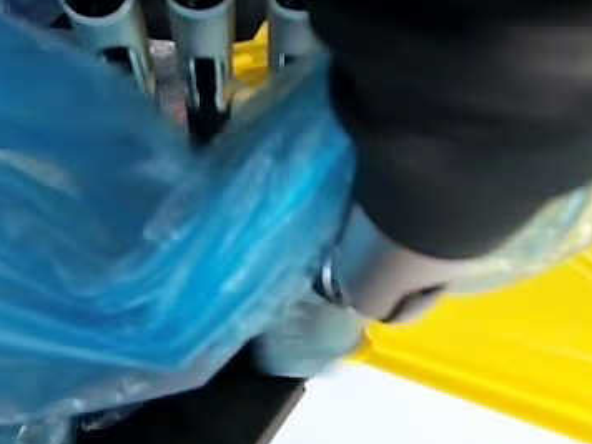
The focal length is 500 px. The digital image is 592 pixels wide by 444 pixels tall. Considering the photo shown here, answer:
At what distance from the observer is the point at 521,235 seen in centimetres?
11.2

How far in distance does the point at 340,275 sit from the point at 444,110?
2.01 inches

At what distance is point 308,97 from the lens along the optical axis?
9.2 centimetres

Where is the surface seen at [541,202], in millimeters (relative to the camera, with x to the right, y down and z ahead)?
(38, -3, 80)

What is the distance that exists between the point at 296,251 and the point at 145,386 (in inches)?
2.11

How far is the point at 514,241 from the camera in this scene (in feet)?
0.353

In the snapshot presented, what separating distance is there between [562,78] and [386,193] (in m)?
0.031

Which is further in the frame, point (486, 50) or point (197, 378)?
point (197, 378)

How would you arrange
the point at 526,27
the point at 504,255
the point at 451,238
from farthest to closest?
the point at 504,255
the point at 451,238
the point at 526,27

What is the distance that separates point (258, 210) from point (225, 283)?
1.9 centimetres

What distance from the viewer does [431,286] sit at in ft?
0.341

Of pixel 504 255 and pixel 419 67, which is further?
pixel 504 255

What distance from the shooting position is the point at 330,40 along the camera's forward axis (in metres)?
0.068

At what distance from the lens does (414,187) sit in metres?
0.080

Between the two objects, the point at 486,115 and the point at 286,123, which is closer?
the point at 486,115

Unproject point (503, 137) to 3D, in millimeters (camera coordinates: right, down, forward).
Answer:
(27, -11, 67)

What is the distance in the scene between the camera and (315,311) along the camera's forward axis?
0.497ft

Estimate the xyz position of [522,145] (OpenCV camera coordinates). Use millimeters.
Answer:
(30, -10, 68)

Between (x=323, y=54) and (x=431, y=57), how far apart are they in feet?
0.101

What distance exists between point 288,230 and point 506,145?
0.146ft

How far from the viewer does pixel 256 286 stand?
0.352ft

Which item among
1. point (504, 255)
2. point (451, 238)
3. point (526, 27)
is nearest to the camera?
point (526, 27)

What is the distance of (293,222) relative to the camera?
99 mm
